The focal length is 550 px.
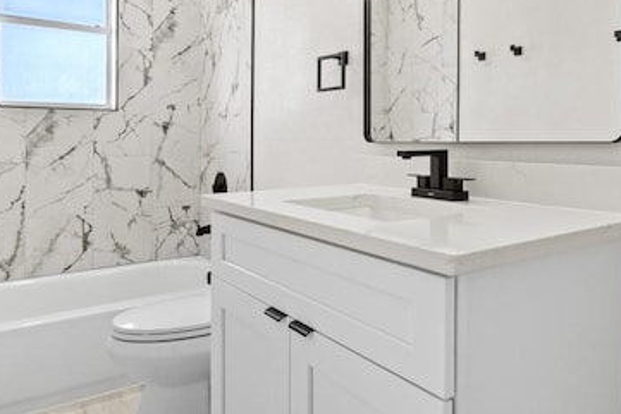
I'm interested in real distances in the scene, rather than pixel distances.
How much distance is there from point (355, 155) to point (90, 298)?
1.84 m

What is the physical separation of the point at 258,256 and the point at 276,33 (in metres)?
1.42

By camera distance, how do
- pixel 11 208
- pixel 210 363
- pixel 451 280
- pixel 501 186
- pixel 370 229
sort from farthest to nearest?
1. pixel 11 208
2. pixel 210 363
3. pixel 501 186
4. pixel 370 229
5. pixel 451 280

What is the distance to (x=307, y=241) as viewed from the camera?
1.26 metres

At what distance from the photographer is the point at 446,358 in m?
0.89

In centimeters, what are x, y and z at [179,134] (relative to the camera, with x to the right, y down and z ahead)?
(-79, -45, 343)

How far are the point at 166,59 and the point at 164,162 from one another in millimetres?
622

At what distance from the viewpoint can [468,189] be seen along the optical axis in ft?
5.10

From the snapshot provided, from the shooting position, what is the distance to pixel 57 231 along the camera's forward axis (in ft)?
10.2

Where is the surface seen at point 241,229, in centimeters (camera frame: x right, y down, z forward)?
(-18, 6, 156)

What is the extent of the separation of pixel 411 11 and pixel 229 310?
1090mm

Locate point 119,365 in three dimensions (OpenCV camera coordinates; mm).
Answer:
(-649, 536, 2040)

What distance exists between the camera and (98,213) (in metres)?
3.22

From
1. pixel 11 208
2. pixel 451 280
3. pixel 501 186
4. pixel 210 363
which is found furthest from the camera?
pixel 11 208

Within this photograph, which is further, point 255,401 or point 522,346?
point 255,401

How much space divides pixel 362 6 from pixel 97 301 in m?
2.17

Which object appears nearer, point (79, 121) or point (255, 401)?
point (255, 401)

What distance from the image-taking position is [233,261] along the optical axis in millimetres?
1616

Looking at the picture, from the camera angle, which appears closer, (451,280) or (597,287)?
(451,280)

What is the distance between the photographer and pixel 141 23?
3222 millimetres

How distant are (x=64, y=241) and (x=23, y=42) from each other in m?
1.09

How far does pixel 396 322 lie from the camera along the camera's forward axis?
1.00 m

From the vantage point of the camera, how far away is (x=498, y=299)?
3.09 feet
